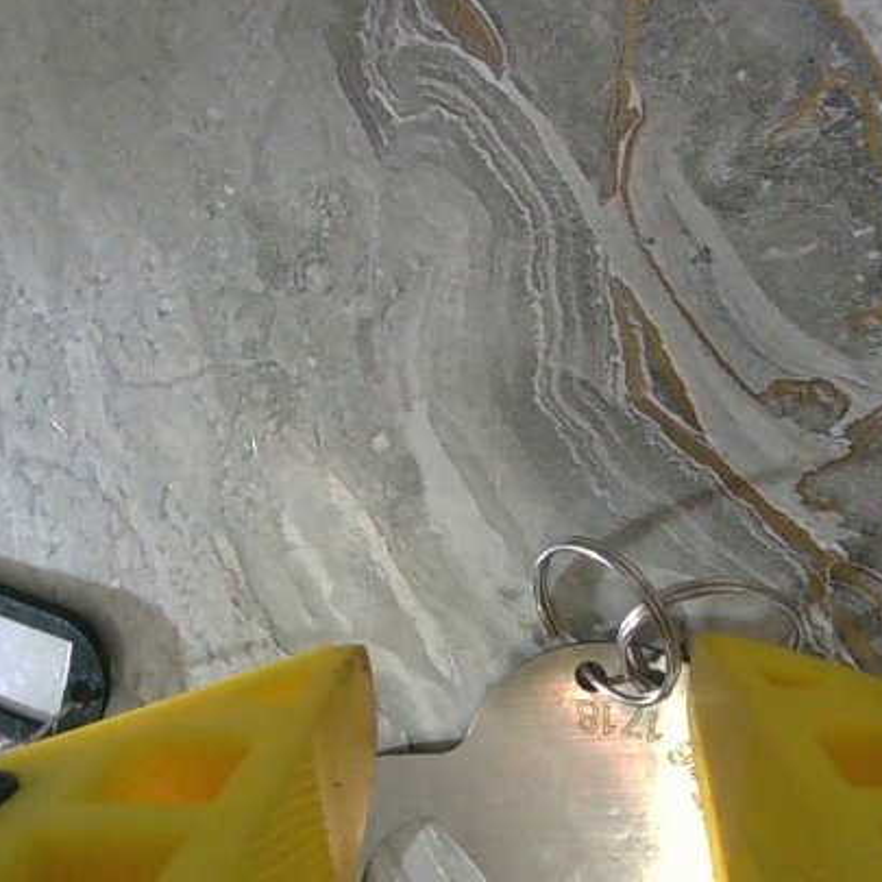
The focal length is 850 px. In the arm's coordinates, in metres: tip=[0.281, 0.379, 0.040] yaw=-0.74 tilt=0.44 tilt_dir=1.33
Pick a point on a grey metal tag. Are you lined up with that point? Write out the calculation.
Grey metal tag: at (567, 782)
Spot straight below the gripper: (566, 613)
Offset right in the image ~ 0.000 m
Offset up in the image ~ -0.025 m
Image right, in the arm's axes = (cos(yaw), sin(yaw)) = (cos(-0.74), sin(-0.74)) = (0.738, -0.674)
Image up, in the arm's axes = (-sin(yaw), cos(yaw)) = (0.674, 0.738)
Move = offset right * image right + offset up * image up = 0.000 * (0.738, -0.674) + (-0.025) * (0.674, 0.738) = (-0.017, -0.018) m
Goal = tip + move = (0.281, 0.379) + (-0.017, -0.018) = (0.264, 0.361) m
Length of the move = sqrt((-0.017)**2 + (-0.018)**2) = 0.025 m
Lined up (within 0.02 m)? 0.025 >= 0.02, so no
